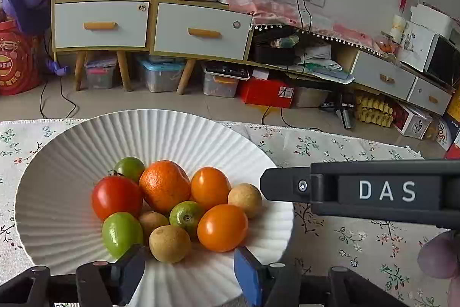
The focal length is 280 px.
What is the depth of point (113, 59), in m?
1.04
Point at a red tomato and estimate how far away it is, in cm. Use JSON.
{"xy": [116, 197], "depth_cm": 19.4}
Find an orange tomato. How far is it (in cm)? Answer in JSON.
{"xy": [222, 227], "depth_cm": 17.6}
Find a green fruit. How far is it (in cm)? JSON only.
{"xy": [122, 234], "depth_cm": 17.1}
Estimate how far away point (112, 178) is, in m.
0.20
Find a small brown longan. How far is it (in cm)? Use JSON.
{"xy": [170, 244], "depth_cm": 17.2}
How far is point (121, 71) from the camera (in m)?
1.06
